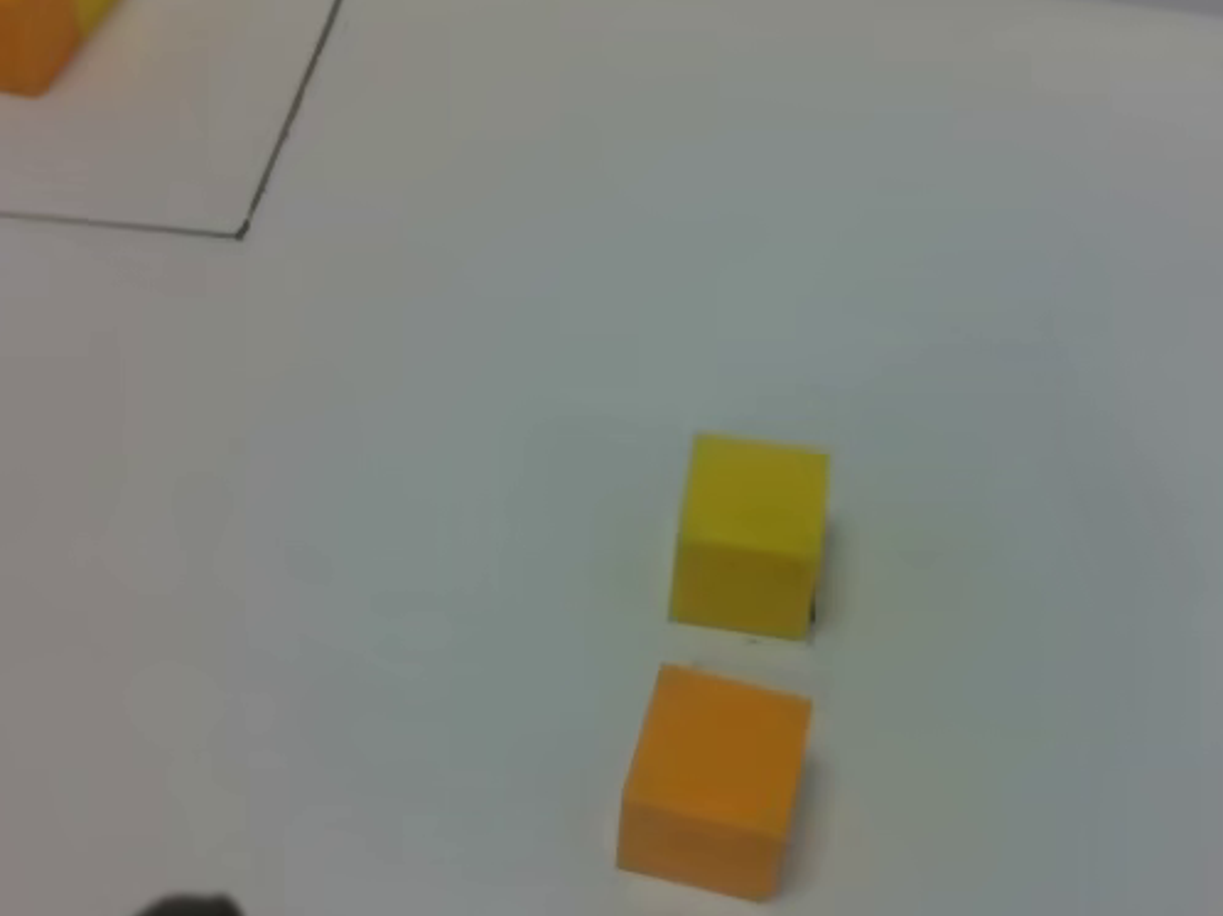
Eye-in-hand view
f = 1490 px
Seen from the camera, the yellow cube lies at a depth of 41.1 cm.
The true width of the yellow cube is 4.0 cm.
